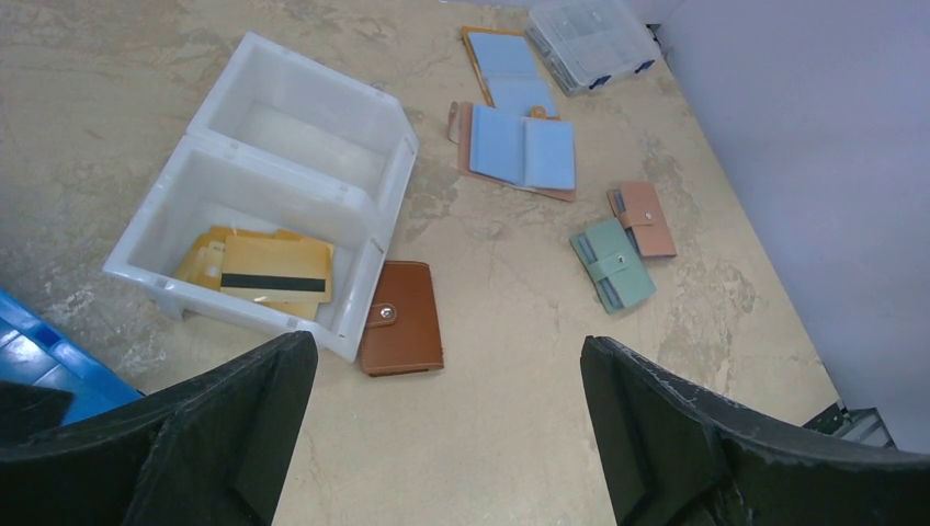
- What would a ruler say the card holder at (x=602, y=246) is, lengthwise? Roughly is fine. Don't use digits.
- Ten centimetres.
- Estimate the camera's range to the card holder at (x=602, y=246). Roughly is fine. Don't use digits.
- Fifty-seven centimetres.
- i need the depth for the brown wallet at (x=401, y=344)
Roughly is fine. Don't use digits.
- Forty-three centimetres.
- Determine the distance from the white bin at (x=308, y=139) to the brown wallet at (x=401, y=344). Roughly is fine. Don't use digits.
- Twenty-three centimetres.
